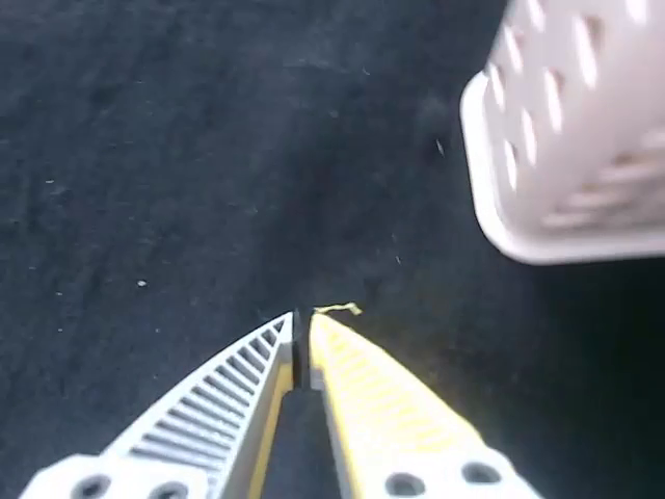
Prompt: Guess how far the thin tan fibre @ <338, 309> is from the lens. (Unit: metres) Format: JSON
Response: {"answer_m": 0.154}

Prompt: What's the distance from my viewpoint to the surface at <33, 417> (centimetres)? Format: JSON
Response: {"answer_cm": 15.3}

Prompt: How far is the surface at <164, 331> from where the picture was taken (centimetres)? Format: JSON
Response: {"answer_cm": 15.7}

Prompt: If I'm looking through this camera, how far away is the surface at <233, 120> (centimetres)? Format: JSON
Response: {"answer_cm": 17.5}

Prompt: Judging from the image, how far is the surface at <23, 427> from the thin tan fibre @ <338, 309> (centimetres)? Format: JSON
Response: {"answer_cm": 10.9}

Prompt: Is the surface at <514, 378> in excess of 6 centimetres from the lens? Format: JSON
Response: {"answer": true}

